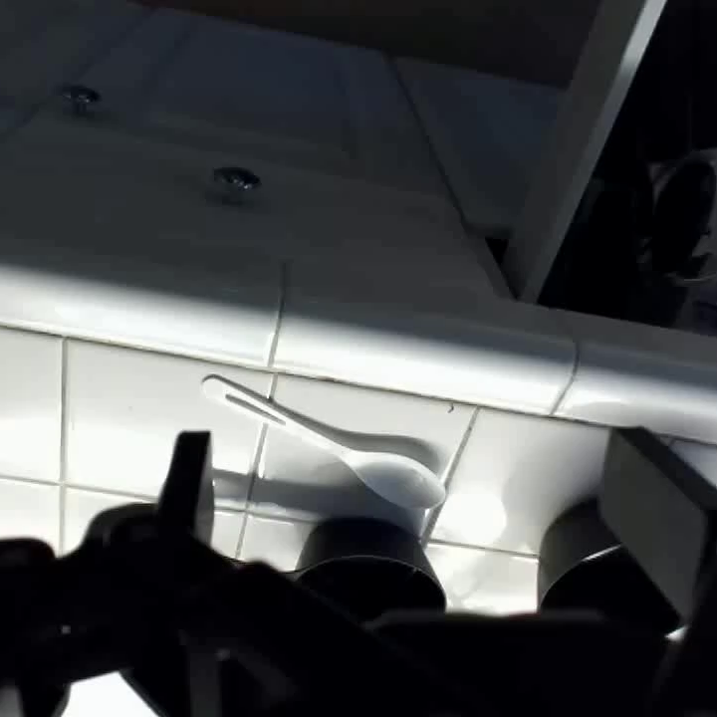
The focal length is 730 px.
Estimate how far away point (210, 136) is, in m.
0.58
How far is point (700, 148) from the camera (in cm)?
46.5
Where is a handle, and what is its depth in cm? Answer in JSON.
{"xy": [223, 391], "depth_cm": 39.1}
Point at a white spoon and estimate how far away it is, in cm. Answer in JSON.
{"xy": [391, 461], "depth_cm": 40.9}
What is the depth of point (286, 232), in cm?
45.4
